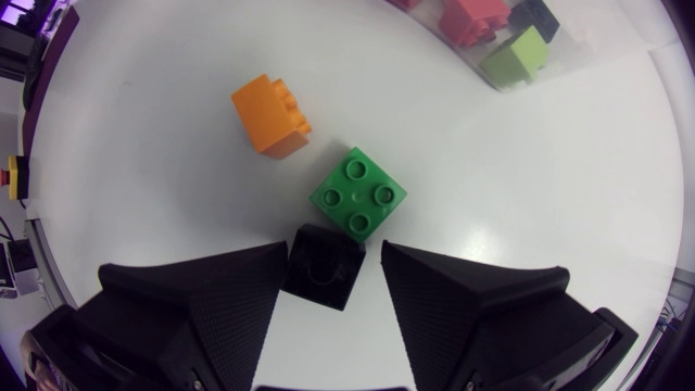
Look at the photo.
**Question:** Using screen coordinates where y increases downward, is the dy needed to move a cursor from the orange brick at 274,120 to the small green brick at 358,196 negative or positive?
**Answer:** Positive.

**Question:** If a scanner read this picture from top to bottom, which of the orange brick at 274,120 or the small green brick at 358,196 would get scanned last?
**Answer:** The small green brick.

